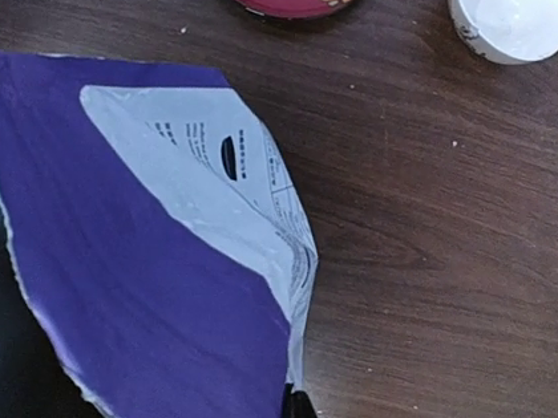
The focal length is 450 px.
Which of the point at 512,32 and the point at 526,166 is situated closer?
the point at 512,32

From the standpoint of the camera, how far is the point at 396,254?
38.2cm

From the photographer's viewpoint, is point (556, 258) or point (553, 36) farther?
point (556, 258)

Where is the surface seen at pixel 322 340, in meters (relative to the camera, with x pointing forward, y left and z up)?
(0.379, -0.037, -0.114)

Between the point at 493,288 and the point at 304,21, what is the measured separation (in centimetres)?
30.1

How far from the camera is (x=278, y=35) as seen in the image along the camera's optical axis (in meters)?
0.380

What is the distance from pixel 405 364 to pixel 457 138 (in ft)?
0.686

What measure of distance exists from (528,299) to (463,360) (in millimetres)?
86

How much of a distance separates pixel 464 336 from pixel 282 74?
29.0 centimetres

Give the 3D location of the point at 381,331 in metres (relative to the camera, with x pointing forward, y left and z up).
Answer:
(0.381, -0.090, -0.108)

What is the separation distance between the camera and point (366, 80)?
0.382 meters

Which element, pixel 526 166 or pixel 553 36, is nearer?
pixel 553 36

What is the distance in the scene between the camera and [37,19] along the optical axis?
14.72 inches

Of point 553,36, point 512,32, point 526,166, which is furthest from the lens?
point 526,166

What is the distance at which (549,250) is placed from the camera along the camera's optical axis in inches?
15.22

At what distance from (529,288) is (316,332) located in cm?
21.0

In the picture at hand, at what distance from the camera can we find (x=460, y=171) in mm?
384

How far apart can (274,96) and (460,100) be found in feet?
0.564

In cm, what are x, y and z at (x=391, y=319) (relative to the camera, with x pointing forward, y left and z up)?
(38.1, -9.8, -9.8)

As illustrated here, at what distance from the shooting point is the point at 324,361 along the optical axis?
0.379 metres

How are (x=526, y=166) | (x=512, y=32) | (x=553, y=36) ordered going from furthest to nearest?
1. (x=526, y=166)
2. (x=512, y=32)
3. (x=553, y=36)

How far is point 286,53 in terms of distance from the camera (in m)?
0.380

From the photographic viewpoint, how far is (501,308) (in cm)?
38.5
